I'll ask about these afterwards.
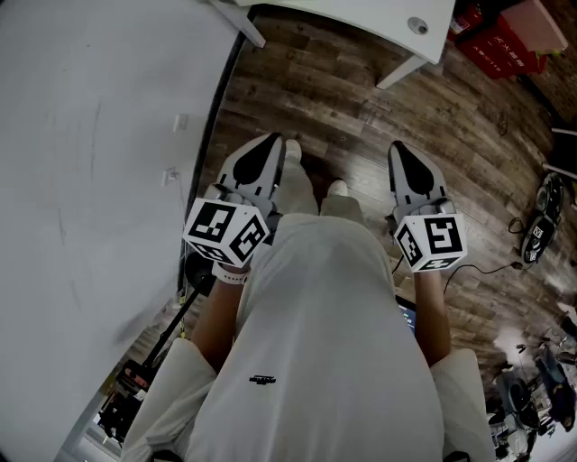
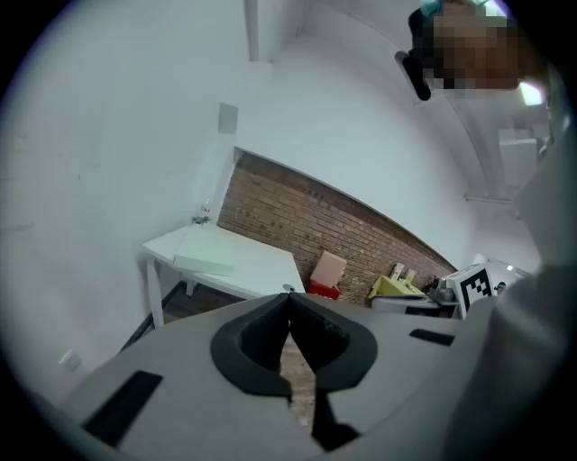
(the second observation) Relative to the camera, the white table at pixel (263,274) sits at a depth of 2.3 ft.
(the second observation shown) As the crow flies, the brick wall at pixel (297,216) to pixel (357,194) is 2.2 ft.
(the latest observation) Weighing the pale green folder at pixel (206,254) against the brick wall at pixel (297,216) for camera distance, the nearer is the pale green folder.
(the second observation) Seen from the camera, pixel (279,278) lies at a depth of 2.4 ft.
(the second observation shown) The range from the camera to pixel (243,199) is 4.2 ft.
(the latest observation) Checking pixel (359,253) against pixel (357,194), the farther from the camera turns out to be pixel (359,253).
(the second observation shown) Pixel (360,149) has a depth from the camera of 3.9 ft.
